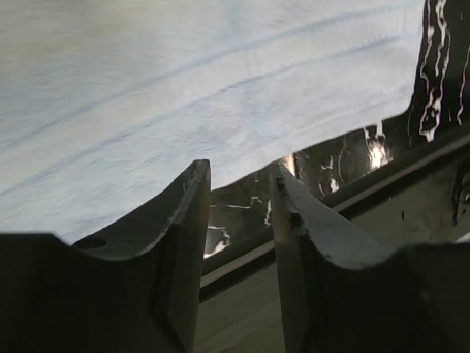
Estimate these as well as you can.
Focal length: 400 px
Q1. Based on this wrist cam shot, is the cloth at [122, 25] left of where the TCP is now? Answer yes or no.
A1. Yes.

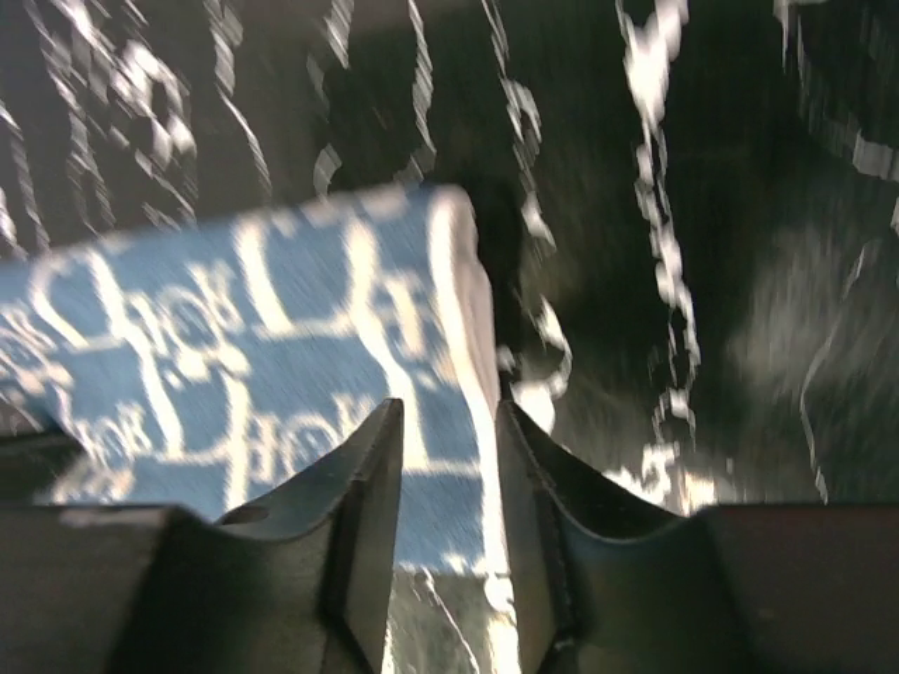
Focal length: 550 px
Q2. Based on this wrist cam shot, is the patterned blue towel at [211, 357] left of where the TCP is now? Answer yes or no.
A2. Yes.

